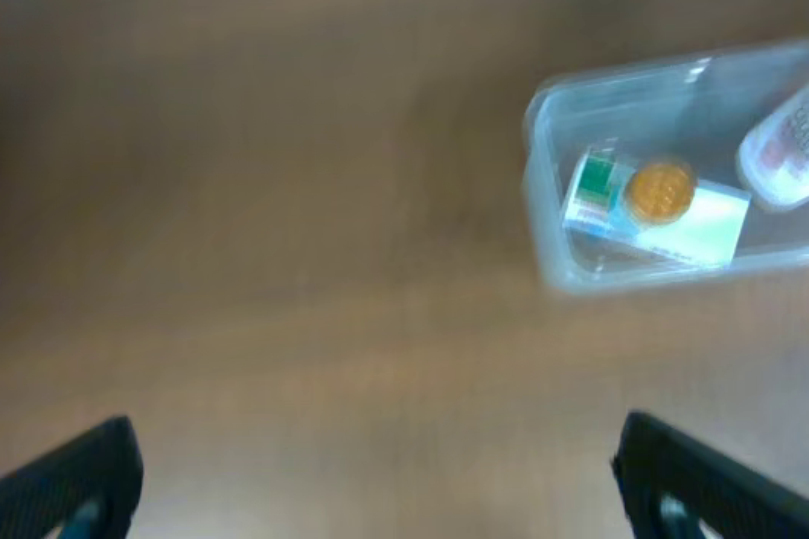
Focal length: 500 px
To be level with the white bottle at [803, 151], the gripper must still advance 25.3 cm.
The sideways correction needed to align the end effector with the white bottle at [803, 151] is 27.7 cm right.
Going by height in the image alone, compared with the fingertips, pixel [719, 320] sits higher.
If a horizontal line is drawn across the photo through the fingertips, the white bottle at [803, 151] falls above it.
